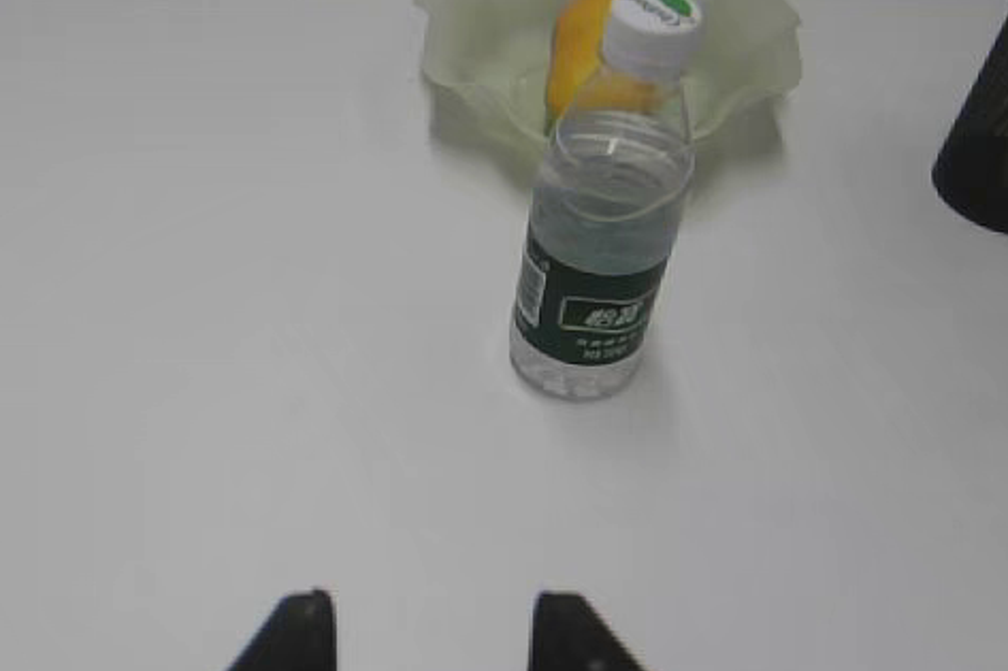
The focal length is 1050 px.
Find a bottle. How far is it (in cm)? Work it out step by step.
Location: (616, 165)
Edge pixels: (540, 174), (681, 209)
Apparent size = sqrt((681 - 540)**2 + (209 - 174)**2) = 145 px
Actual size ~ 5.3 cm
Depth = focal length * actual size / apparent size = 1050 * 5.3 / 145 = 38.4 cm
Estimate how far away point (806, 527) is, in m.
0.414
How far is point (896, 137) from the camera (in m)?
0.594
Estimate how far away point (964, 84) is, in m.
0.633
